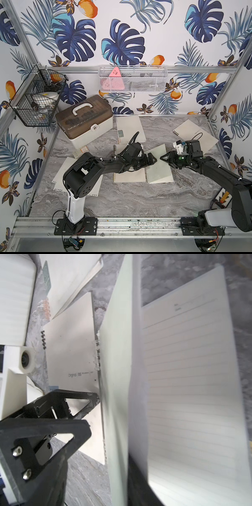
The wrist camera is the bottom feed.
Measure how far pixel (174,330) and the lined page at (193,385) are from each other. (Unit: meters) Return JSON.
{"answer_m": 0.053}
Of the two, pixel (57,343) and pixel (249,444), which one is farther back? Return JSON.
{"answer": "pixel (57,343)"}
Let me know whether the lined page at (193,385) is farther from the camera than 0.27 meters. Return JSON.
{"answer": false}
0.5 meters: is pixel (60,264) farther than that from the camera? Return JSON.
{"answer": false}
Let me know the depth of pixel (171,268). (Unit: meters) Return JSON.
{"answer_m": 0.152}
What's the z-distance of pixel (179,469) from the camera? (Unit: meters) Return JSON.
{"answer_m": 0.167}
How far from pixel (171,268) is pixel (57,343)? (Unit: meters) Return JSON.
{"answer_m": 0.250}
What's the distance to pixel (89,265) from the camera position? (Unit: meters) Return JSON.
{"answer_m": 0.217}
